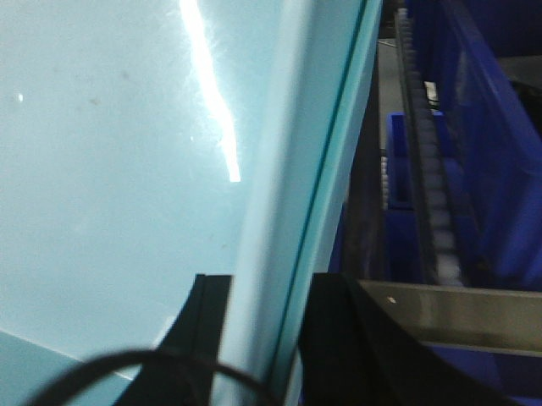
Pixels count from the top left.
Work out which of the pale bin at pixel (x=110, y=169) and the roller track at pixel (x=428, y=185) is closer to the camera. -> The pale bin.
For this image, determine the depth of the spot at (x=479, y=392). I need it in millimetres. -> 64 mm.
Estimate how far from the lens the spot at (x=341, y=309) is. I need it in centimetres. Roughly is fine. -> 9 cm.
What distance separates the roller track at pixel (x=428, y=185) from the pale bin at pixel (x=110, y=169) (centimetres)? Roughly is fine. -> 44 cm.
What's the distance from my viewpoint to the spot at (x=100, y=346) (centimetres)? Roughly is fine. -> 22 cm.
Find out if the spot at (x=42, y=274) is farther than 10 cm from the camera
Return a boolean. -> True
